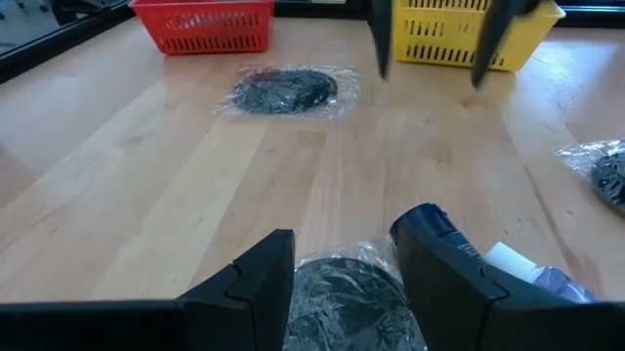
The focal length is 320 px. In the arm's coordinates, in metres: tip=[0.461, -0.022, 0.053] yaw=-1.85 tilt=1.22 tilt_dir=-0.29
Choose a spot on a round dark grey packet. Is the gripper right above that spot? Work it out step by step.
Round dark grey packet: pixel (341, 292)
Going straight down, the gripper lands at: (337, 307)
Offset right in the image ≈ 0.002 m
Offset up in the image ≈ 0.008 m
Image right, in the arm's axes = (cos(yaw), sin(yaw)) = (cos(-1.85), sin(-1.85)) = (-0.276, -0.961)
Image up, in the arm's axes = (-sin(yaw), cos(yaw)) = (0.961, -0.276)
Move = offset right · image right + offset up · image up = 0.002 · (-0.276, -0.961) + 0.008 · (0.961, -0.276) = (0.007, -0.004) m
New position = tip + move = (0.461, -0.022) + (0.007, -0.004) = (0.468, -0.026) m
Length of the move = √(0.007² + (-0.004)²) = 0.008 m
Lined up (within 0.02 m)? 0.008 < 0.02, so yes
